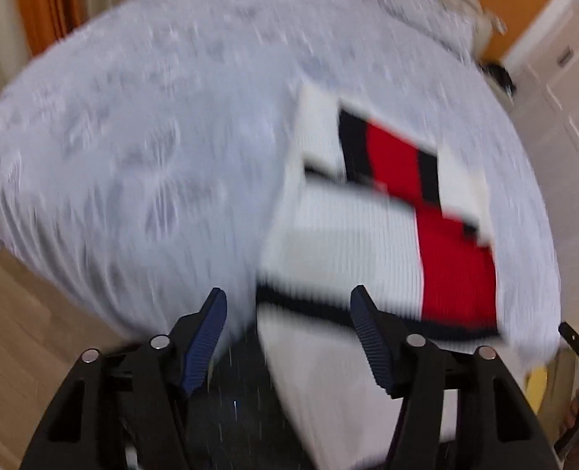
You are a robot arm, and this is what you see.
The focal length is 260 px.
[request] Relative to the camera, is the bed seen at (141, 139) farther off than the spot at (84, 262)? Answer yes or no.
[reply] Yes.
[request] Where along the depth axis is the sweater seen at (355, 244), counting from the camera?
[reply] 0.321 metres.
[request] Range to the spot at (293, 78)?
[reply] 0.424 metres.
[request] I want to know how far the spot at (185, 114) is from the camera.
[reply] 0.327 metres.
